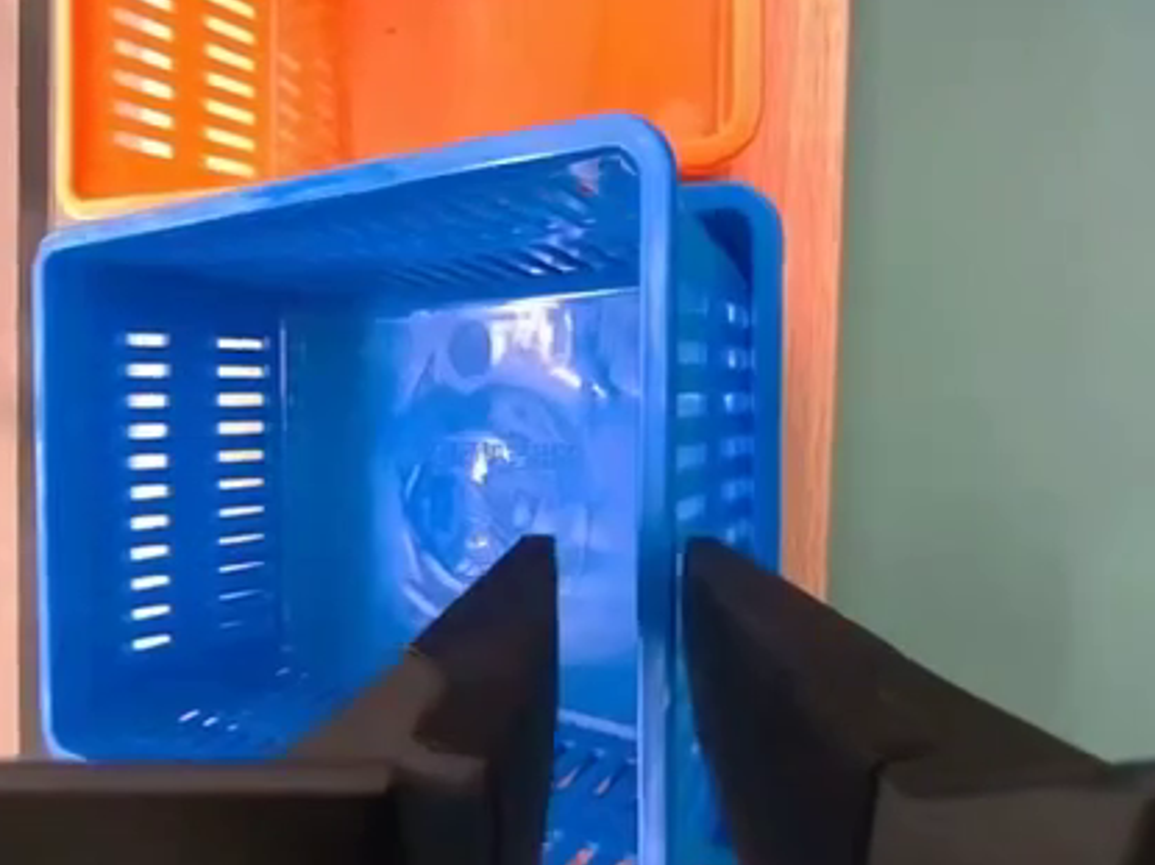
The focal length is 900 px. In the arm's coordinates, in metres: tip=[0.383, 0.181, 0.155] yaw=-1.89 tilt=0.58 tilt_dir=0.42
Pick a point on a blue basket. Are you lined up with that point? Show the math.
Blue basket: pixel (360, 438)
Where the gripper would land: (781, 527)
Gap right in the image ≈ -0.109 m
Gap up in the image ≈ 0.023 m
Image right, in the arm's axes = (cos(yaw), sin(yaw)) = (cos(-1.89), sin(-1.89)) = (-0.314, -0.949)
Image up, in the arm's axes = (-sin(yaw), cos(yaw)) = (0.949, -0.314)
Move = gap right · image right + gap up · image up = -0.109 · (-0.314, -0.949) + 0.023 · (0.949, -0.314) = (0.056, 0.096) m
Target = tip + move = (0.383, 0.181) + (0.056, 0.096) = (0.439, 0.277) m
Distance to move = √(0.056² + 0.096²) = 0.111 m
Lined up (within 0.02 m)? 0.111 ≥ 0.02, so no
